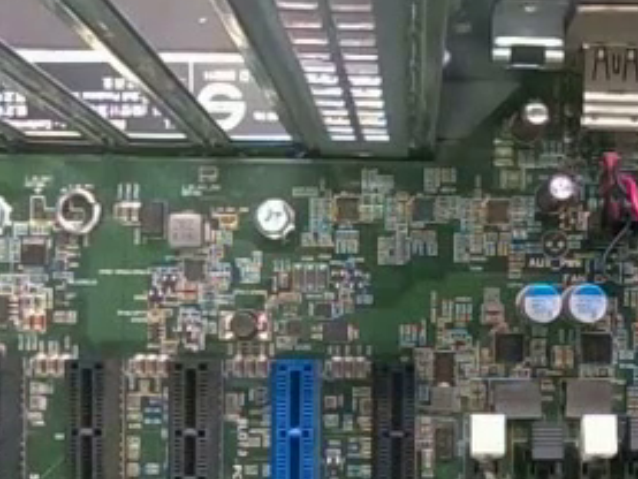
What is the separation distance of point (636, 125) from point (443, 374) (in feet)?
0.211

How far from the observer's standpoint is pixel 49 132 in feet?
0.631

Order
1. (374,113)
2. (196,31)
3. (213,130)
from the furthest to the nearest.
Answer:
(213,130) > (374,113) > (196,31)

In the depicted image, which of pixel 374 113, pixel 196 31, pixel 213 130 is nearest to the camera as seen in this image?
pixel 196 31

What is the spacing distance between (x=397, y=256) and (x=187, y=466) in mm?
62

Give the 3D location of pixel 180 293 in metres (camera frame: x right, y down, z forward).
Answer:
(-0.028, 0.012, 0.197)

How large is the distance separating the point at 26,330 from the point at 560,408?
11.3cm

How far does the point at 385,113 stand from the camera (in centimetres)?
16.4

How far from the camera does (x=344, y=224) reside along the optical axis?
196mm

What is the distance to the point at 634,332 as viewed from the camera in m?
0.186

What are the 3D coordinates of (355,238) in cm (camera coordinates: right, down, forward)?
(0.8, 0.0, 19.5)

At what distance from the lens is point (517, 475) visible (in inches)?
7.18

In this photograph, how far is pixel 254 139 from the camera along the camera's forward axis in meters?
0.191

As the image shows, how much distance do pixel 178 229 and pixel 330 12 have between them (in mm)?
93

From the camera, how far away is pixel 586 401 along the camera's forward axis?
0.599ft

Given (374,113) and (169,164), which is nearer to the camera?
(374,113)

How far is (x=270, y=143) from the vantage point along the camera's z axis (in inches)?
7.62

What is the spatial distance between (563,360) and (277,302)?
0.202ft

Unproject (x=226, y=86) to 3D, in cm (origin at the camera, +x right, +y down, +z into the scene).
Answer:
(-1.4, -2.4, 15.4)

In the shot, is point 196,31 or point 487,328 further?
point 487,328

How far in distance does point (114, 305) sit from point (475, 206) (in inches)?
3.10

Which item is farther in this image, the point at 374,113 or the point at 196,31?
the point at 374,113

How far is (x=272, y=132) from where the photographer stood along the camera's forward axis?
0.186m
